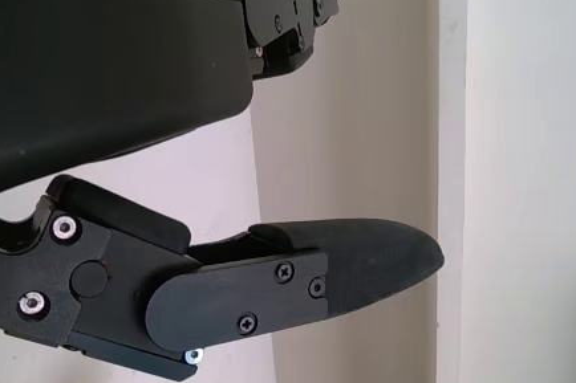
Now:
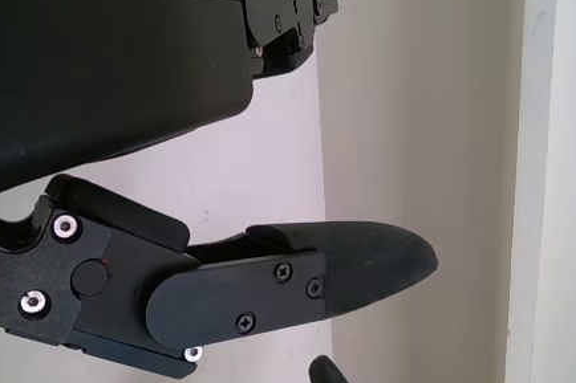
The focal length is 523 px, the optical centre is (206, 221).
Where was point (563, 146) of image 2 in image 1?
[483, 148]
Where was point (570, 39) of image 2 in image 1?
[485, 46]
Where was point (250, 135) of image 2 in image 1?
[177, 146]
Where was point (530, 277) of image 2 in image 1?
[453, 275]
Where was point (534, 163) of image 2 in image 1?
[453, 167]
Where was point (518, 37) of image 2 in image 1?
[434, 47]
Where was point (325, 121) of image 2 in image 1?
[258, 127]
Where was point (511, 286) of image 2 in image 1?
[436, 284]
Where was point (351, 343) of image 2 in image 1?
[291, 342]
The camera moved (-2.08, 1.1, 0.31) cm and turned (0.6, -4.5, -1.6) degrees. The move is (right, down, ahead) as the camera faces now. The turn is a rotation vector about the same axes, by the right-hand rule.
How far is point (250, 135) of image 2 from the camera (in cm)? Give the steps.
Match in image 1: (177, 146)
Lens distortion: small
Corrected for the turn = (177, 146) rotated by (-0.6, 4.5, 1.6) degrees = (220, 151)
Disparity in x = 220 - 250 = -30 px
Pixels from centre = 220 - 206 = 14 px
Depth = (focal length * move right - pixels from centre * move ahead) / disparity = (523 * (-2.08) - 14 * 0.31) / (-30) = (-1087.84 - 4.34) / (-30) = -1092.18 / (-30) = 36.4 cm
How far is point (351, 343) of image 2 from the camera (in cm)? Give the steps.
Match in image 1: (291, 342)
Lens distortion: small
Corrected for the turn = (291, 342) rotated by (-0.6, 4.5, 1.6) degrees = (330, 353)
Disparity in x = 330 - 351 = -21 px
Pixels from centre = 330 - 206 = 124 px
Depth = (focal length * move right - pixels from centre * move ahead) / disparity = (523 * (-2.08) - 124 * 0.31) / (-21) = (-1087.84 - 38.44) / (-21) = -1126.28 / (-21) = 53.6 cm
